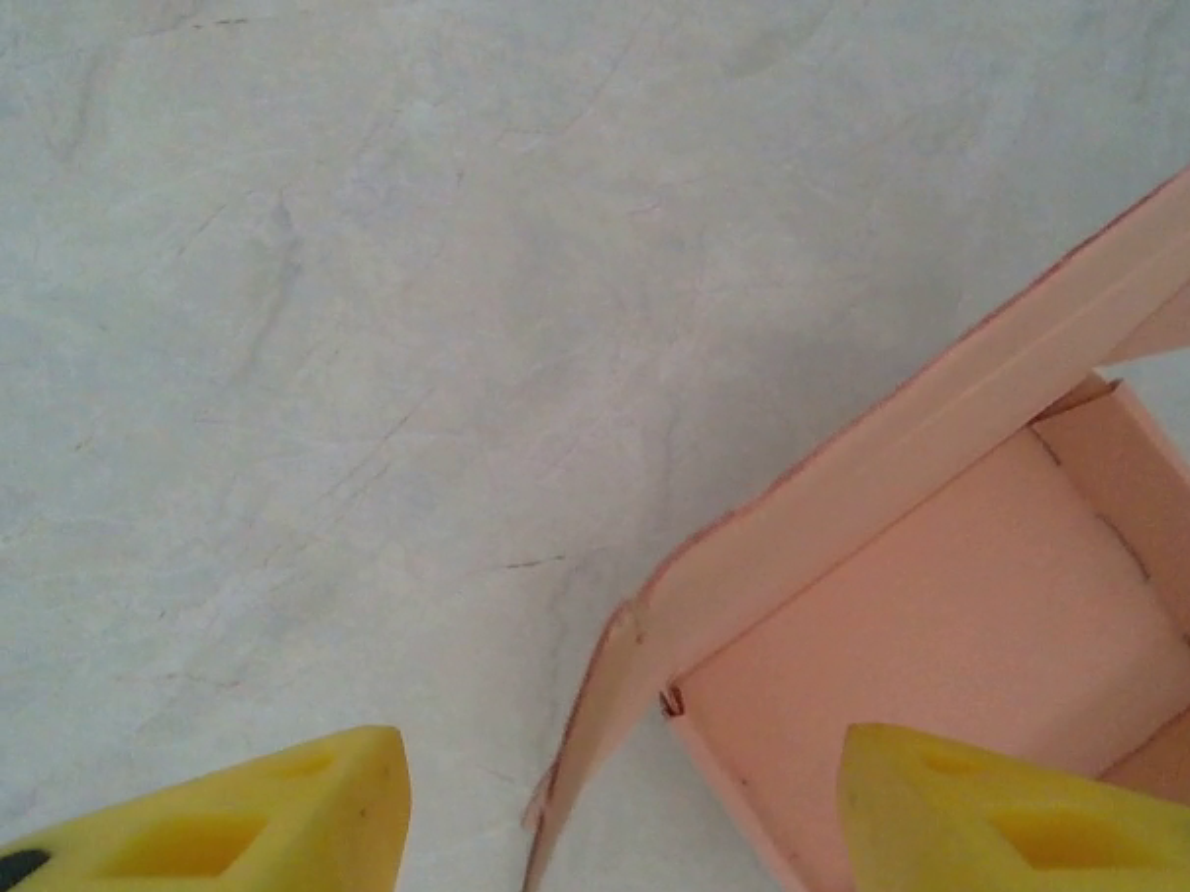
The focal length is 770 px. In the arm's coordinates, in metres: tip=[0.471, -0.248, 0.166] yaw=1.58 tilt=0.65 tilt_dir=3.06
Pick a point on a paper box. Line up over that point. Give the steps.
Paper box: at (996, 568)
Spot straight below the gripper: (591, 680)
Offset right in the picture ≈ 0.129 m
Offset up in the picture ≈ 0.032 m
Picture right, in the arm's axes = (cos(yaw), sin(yaw)) = (cos(1.58), sin(1.58)) = (-0.009, 1.000)
Picture up, in the arm's axes = (-sin(yaw), cos(yaw)) = (-1.000, -0.009)
Move = offset right × picture right + offset up × picture up = 0.129 × (-0.009, 1.000) + 0.032 × (-1.000, -0.009) = (-0.033, 0.129) m
Target = tip + move = (0.471, -0.248) + (-0.033, 0.129) = (0.438, -0.119) m
Length of the move = √((-0.033)² + 0.129²) = 0.133 m
Lined up to begin with (within 0.02 m)? 0.133 ≥ 0.02, so no
